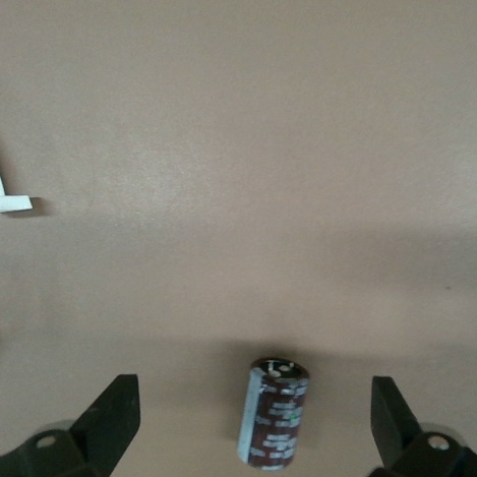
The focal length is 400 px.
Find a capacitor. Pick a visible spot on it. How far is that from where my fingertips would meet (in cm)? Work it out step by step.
Where the fingertips would meet: pixel (255, 397), depth: about 16.4 cm
Capacitor: pixel (277, 411), depth: about 18.6 cm
Forward = object depth - fingertip depth = 18.6 - 16.4 = 2.2 cm
Right of the fingertips: about 0.9 cm
Down from the fingertips: about 1.5 cm
Distance = sqrt(forward^2 + right^2 + down^2) = sqrt(2.2^2 + 0.9^2 + 1.5^2) = 2.8 cm
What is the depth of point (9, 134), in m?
0.214
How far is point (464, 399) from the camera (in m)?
0.208
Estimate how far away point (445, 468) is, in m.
0.094
